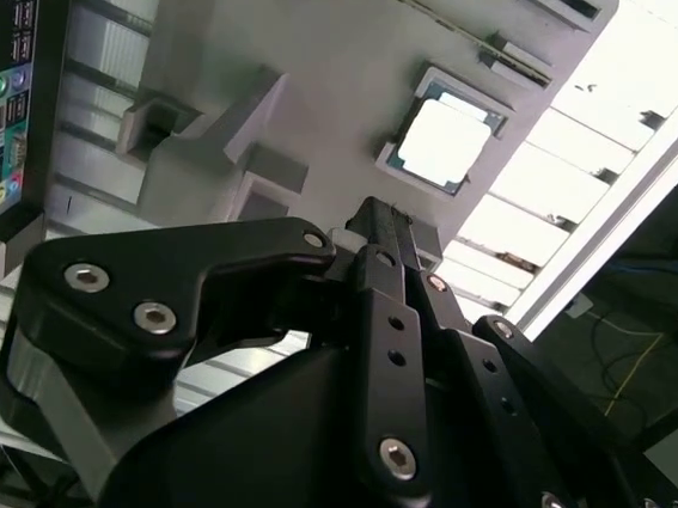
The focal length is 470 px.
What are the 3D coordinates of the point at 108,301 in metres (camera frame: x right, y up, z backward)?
(-0.034, -0.007, -0.070)

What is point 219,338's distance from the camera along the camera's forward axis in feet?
0.330

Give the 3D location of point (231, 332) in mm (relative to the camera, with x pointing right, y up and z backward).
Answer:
(-23, -17, -103)

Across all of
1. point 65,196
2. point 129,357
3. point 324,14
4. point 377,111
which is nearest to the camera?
point 129,357

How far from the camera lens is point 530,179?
0.300 m

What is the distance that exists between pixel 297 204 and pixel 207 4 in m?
0.126

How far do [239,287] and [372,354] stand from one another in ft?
0.105

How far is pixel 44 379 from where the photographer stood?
72 mm

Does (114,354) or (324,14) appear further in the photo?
(324,14)

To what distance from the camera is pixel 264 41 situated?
25.9cm

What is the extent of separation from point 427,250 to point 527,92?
0.349 ft

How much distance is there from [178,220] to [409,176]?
160mm

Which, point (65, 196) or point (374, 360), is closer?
point (374, 360)

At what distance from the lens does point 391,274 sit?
11.6 cm

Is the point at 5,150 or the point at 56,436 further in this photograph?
the point at 5,150

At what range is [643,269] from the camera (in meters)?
1.182

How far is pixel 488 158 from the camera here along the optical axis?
287 mm

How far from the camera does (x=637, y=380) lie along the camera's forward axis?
59.33 inches

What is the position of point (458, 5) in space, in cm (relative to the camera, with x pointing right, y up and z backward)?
(6.3, 13.0, -24.3)

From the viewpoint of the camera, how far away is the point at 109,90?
0.285 metres

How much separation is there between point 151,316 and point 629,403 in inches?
73.87

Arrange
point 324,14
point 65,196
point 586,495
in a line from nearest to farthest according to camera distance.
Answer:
point 586,495 → point 324,14 → point 65,196

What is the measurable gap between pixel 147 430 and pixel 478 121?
24.3cm
